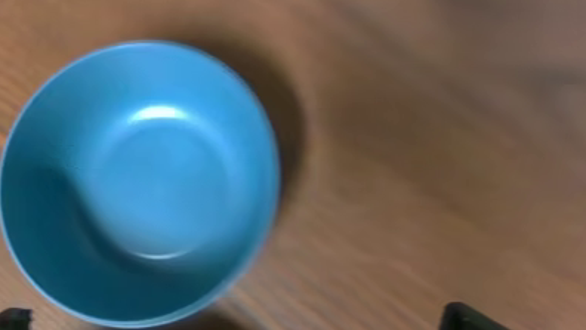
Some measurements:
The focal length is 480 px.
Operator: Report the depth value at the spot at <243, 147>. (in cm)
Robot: Depth: 32.2 cm.
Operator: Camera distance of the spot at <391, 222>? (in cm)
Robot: Estimated at 33.1 cm.
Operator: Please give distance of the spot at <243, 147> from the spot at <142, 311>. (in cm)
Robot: That's roughly 12.2 cm.
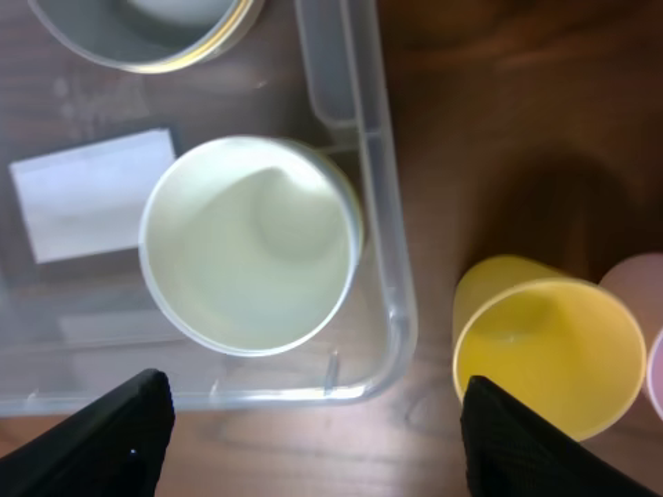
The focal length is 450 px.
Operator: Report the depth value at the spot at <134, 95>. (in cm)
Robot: Depth: 27.9 cm.
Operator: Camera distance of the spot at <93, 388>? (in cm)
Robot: Estimated at 33.6 cm.
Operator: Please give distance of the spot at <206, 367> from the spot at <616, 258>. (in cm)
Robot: That's roughly 27.0 cm.
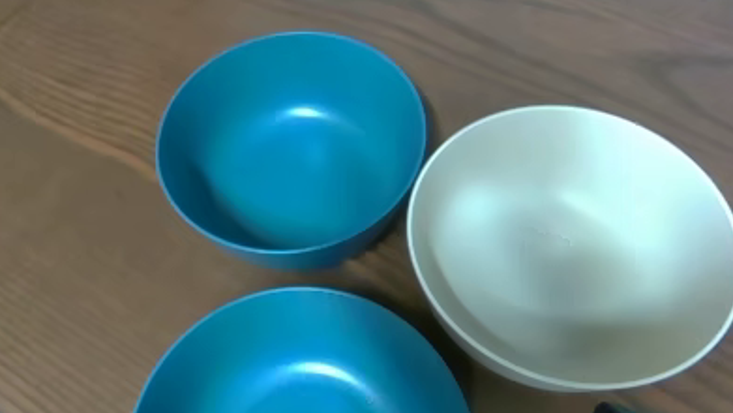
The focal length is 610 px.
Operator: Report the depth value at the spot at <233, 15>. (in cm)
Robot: Depth: 52.2 cm.
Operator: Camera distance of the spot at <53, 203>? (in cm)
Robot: Estimated at 42.6 cm.
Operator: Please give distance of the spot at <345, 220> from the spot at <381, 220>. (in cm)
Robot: That's roughly 5.8 cm.
